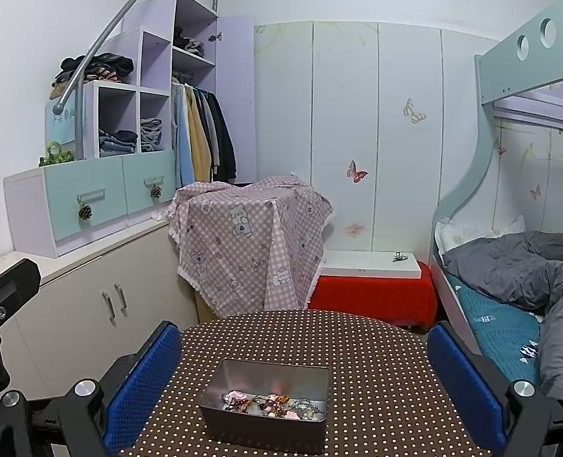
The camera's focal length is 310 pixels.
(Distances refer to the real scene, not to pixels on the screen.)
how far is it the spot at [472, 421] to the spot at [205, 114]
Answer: approx. 1.72 m
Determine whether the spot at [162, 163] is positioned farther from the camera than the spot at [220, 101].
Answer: no
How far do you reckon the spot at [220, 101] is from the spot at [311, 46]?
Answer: approx. 0.66 m
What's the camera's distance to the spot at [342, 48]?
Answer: approx. 1.62 m
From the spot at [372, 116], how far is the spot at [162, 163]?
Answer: approx. 1.20 m
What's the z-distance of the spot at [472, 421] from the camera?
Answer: approx. 0.07 m
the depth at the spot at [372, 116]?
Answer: approx. 1.69 m
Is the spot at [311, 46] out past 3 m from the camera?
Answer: no
